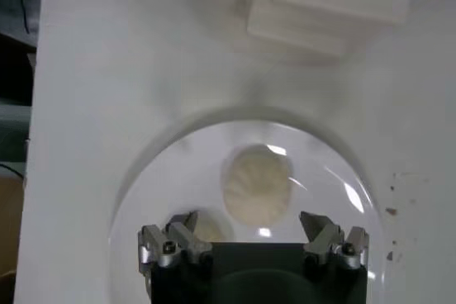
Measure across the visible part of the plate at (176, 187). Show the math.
Actual span ≈ 30.4 cm
Edges: (117, 212), (377, 211)
Span in the image = sqrt((377 - 117)^2 + (212 - 211)^2) = 260 px
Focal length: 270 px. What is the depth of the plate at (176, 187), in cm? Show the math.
Distance = focal length * actual span / span in the image = 270 * 30.4 / 260 = 31.6 cm
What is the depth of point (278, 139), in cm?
32.0
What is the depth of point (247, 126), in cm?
31.3
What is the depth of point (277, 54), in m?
0.338
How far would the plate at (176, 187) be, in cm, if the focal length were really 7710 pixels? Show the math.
Distance = focal length * actual span / span in the image = 7710 * 30.4 / 260 = 901.5 cm
